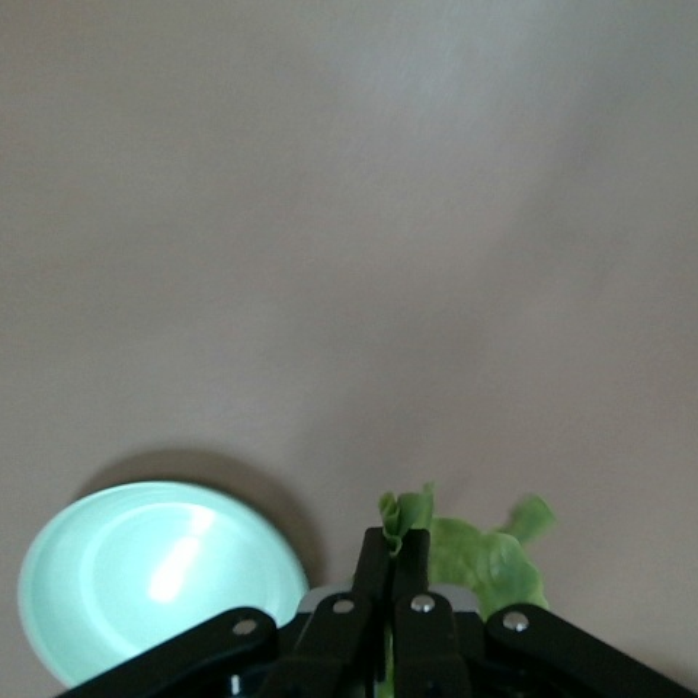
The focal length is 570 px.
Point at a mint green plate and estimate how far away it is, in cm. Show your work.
Location: (141, 560)
Edge pixels: (19, 607), (278, 533)
Size in pixels = √((278 − 19)² + (607 − 533)²) = 269 px
True size ≈ 18.6 cm
Distance = focal length × true size / size in pixels = 570 × 18.6 / 269 = 39.4 cm
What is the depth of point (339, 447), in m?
0.40
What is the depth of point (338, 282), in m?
0.37
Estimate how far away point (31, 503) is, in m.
0.40
